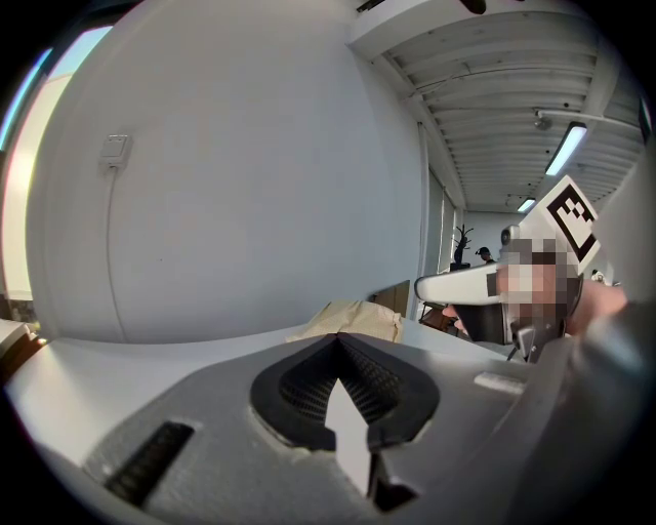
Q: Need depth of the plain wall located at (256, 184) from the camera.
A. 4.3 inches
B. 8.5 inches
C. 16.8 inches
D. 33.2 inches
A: C
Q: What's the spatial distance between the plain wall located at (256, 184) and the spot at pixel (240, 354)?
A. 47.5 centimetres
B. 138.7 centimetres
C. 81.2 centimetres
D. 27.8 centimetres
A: A
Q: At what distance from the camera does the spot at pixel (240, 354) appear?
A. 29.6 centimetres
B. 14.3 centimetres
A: A
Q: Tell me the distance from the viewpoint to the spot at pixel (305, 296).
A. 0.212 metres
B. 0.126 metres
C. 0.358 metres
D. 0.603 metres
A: D
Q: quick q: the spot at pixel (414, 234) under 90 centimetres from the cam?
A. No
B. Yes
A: A
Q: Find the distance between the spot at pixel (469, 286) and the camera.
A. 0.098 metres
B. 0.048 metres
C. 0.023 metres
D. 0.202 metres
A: A
